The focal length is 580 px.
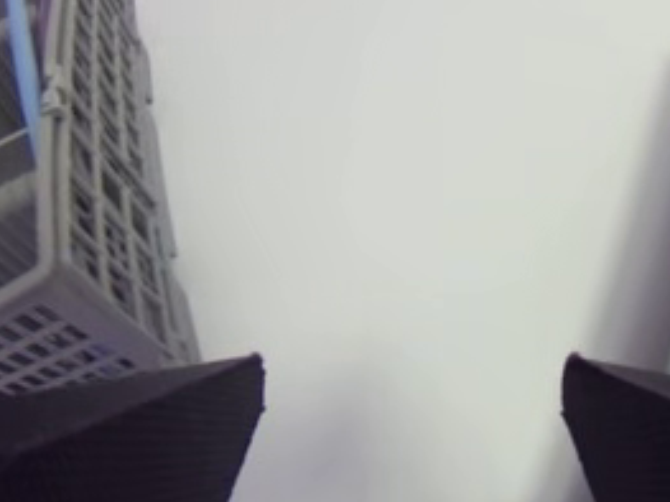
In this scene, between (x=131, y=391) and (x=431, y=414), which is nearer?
(x=131, y=391)

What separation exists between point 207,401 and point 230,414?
1.1 cm

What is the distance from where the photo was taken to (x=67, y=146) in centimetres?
14.2

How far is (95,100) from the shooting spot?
0.174 meters

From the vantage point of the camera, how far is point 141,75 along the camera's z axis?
26.6 cm

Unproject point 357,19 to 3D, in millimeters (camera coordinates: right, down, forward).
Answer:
(10, -130, 308)

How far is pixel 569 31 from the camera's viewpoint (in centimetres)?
28.4

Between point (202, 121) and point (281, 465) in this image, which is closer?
point (281, 465)

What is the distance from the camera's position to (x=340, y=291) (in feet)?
0.773

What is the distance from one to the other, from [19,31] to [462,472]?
20.2cm

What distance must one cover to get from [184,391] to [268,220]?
18.0 centimetres

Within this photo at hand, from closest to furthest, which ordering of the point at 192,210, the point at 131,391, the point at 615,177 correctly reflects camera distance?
the point at 131,391 < the point at 615,177 < the point at 192,210

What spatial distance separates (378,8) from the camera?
1.014 ft

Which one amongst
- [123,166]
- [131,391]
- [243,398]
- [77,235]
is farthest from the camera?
[123,166]

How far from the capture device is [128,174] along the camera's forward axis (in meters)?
0.193

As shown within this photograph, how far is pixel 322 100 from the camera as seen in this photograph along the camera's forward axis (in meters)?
0.283

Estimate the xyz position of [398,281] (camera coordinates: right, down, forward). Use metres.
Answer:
(0.026, 0.012, 0.234)

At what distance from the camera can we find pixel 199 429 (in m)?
0.084

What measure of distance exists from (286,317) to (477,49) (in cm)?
17.0

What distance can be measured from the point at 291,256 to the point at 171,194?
0.071m

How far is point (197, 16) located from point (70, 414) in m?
0.321

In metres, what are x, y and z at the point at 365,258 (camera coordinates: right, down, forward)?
(0.013, 0.003, 0.241)
